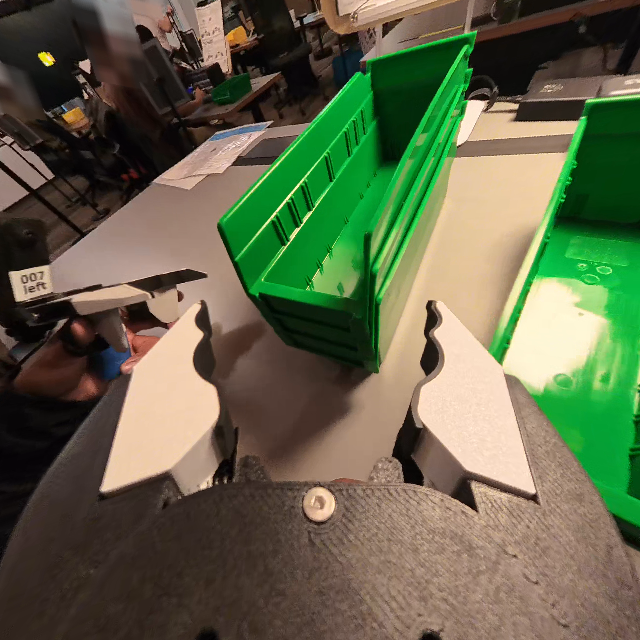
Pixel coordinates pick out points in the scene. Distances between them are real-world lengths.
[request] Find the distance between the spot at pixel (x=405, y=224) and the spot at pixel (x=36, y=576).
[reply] 19.8 cm
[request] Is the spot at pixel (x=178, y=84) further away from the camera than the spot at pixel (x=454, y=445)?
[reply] yes
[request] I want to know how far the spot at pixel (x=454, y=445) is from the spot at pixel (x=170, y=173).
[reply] 93.2 cm
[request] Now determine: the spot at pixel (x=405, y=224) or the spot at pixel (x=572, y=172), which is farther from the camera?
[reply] the spot at pixel (x=572, y=172)
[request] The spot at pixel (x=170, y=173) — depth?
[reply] 75.1 cm
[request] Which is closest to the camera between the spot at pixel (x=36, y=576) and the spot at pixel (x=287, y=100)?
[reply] the spot at pixel (x=36, y=576)
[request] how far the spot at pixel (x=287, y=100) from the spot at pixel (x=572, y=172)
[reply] 471.6 cm
